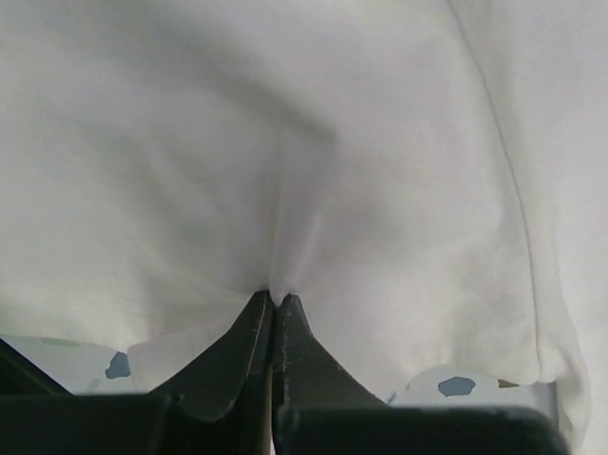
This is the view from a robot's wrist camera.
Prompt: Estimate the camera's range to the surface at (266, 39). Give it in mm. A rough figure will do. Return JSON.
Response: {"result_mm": 130}

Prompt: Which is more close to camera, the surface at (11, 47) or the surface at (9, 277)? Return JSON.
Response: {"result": "surface at (11, 47)"}

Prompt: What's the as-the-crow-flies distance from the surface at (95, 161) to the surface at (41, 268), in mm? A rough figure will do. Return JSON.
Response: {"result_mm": 44}

